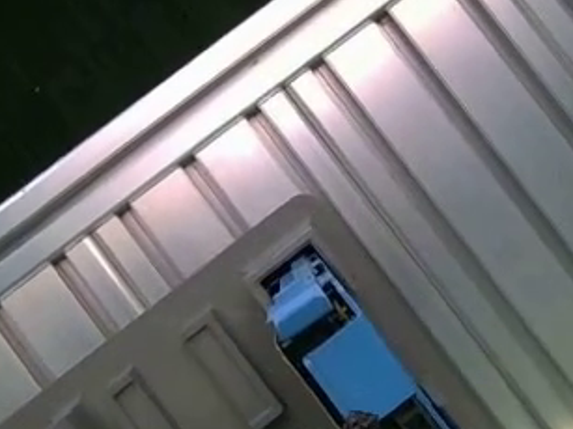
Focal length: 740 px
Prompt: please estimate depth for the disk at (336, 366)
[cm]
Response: Roughly 20.5 centimetres.

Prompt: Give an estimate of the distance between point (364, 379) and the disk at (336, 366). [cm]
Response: I'd say 0.8 centimetres.

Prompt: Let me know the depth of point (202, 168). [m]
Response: 0.359 metres or so.

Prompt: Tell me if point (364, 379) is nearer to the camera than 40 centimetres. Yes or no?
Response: yes

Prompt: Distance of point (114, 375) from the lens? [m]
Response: 0.352 metres, roughly.

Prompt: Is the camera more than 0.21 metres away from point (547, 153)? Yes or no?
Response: yes

